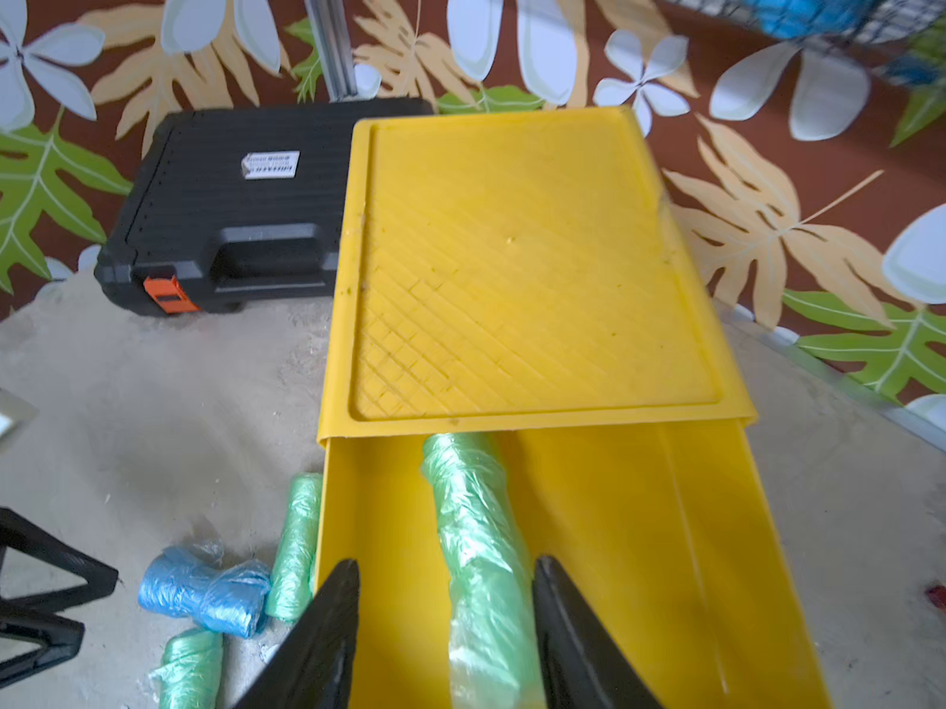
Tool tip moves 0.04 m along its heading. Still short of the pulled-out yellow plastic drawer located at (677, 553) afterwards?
yes
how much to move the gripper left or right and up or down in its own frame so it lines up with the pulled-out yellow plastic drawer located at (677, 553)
right 0.121 m, then down 0.092 m
